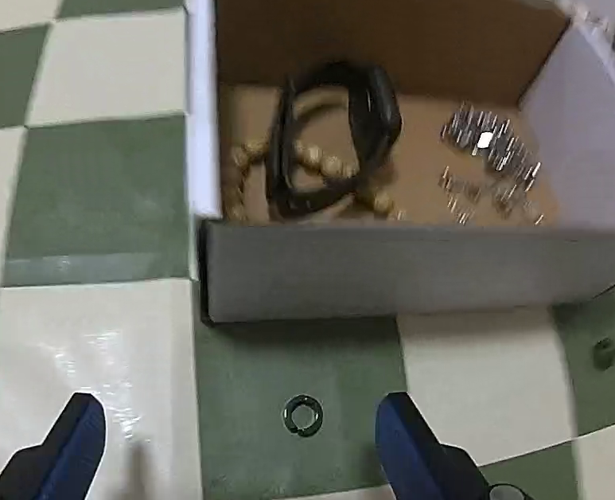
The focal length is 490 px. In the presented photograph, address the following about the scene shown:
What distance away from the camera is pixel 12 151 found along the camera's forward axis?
0.182 m

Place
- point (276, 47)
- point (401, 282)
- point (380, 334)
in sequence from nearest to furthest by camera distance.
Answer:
point (401, 282) < point (380, 334) < point (276, 47)

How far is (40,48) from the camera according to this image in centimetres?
21.2

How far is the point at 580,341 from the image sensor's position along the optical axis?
7.61 inches

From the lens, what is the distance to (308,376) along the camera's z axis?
0.165 m

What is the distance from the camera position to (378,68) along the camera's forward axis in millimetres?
190

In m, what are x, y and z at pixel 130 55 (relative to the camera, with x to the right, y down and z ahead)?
(-0.085, -0.098, 0.218)

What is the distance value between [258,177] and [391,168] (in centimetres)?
5.9

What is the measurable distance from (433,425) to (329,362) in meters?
0.045

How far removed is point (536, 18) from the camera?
0.195 meters

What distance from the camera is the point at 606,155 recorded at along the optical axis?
0.615 ft

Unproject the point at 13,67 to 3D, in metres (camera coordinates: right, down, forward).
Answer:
(-0.146, -0.096, 0.204)

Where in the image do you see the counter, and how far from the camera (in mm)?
[107,174], 185 mm

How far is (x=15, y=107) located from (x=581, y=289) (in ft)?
0.875

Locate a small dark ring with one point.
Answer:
(302, 416)

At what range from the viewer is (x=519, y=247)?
0.135 meters

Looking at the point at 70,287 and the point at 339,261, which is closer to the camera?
the point at 339,261

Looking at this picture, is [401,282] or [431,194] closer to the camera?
[401,282]
